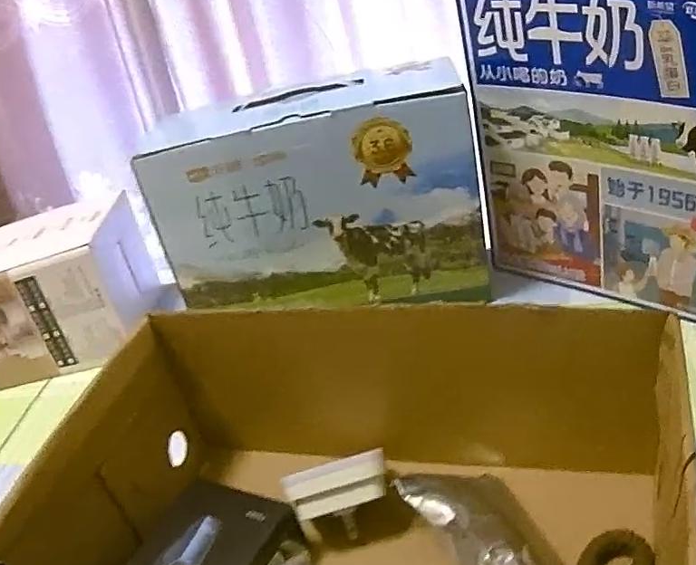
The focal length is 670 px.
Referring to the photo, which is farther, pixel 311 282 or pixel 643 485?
pixel 311 282

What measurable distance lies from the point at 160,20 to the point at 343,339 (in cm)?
125.6

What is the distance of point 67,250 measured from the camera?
0.59m

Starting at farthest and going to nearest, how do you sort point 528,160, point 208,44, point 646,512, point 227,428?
1. point 208,44
2. point 528,160
3. point 227,428
4. point 646,512

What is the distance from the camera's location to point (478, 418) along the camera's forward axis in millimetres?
410

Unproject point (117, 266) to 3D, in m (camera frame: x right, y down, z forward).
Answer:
(-0.226, -0.022, 0.643)

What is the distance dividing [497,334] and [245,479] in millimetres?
217

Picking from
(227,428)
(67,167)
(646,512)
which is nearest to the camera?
(646,512)

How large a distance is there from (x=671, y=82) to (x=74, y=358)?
58.5 cm

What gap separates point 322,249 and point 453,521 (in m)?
0.29

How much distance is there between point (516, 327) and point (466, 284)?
8.82 inches

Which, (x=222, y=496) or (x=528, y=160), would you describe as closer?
(x=222, y=496)

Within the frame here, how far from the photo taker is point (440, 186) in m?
0.54

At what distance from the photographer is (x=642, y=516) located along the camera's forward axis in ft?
1.21

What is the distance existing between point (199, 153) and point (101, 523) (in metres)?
0.29

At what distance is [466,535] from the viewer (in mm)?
318

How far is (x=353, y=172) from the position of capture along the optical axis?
0.54m

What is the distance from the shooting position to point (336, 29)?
1413mm

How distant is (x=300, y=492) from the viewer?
1.238ft

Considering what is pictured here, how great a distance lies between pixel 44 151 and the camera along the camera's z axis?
162.5cm

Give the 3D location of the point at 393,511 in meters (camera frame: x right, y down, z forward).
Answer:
(0.029, 0.146, 0.416)

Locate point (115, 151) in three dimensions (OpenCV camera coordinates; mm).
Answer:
(-574, -343, 1610)
